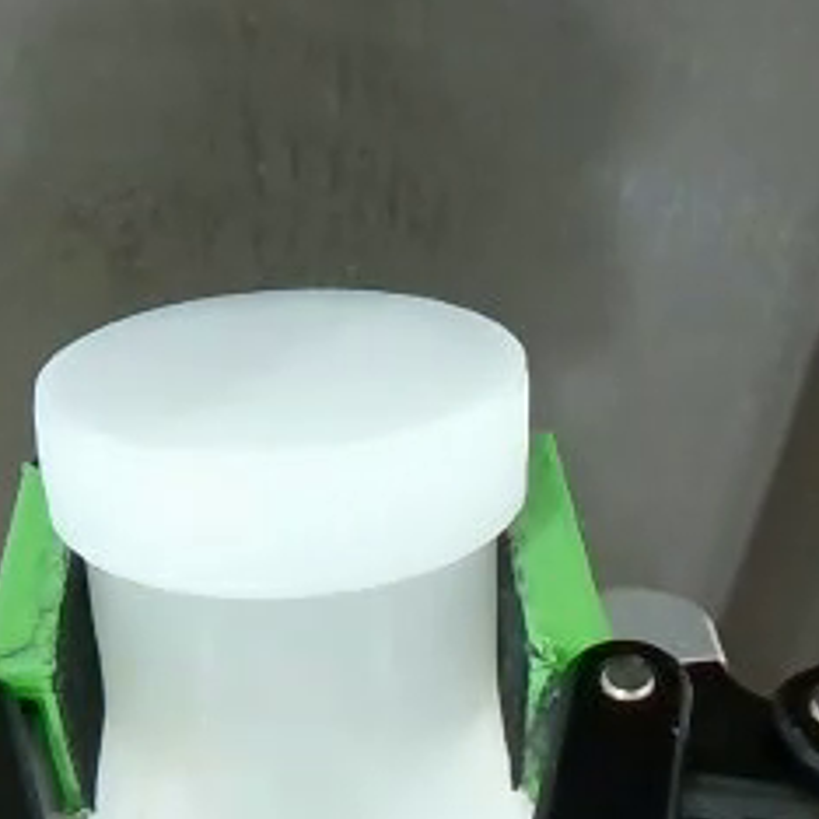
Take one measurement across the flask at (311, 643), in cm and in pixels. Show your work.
Actual span ≈ 4.1 cm
Edge pixels: (98, 645), (493, 642)
Apparent span = sqrt((493 - 98)^2 + (645 - 642)^2) = 395 px
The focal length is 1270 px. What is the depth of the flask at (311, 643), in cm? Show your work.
Depth = focal length * actual span / apparent span = 1270 * 4.1 / 395 = 13.2 cm
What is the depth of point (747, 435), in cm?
23.7
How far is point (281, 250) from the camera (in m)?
0.227
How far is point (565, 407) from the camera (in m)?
0.235
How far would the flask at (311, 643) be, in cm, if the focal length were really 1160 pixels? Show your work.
Depth = focal length * actual span / apparent span = 1160 * 4.1 / 395 = 12.0 cm
